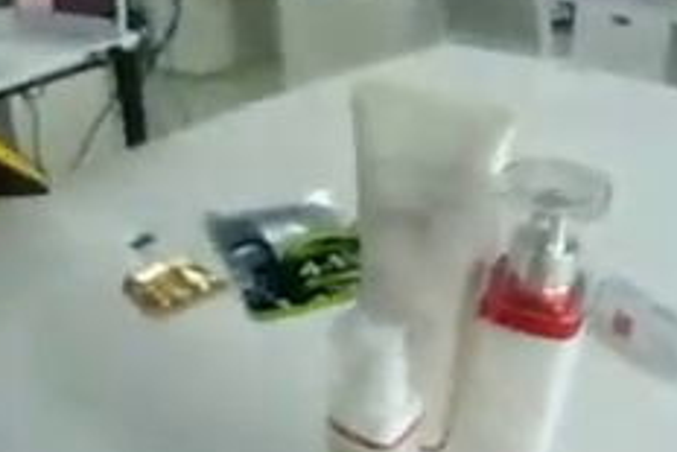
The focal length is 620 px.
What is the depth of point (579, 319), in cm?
19.1
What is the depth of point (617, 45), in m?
2.067
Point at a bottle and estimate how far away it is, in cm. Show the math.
Pixel: (372, 400)
Edge pixels: (327, 431), (415, 435)
Span in the image = √((415 - 327)² + (435 - 431)²) = 88 px
True span ≈ 3.1 cm
Distance from the camera = focal length · true span / span in the image = 620 · 3.1 / 88 = 21.8 cm
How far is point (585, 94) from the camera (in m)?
0.880
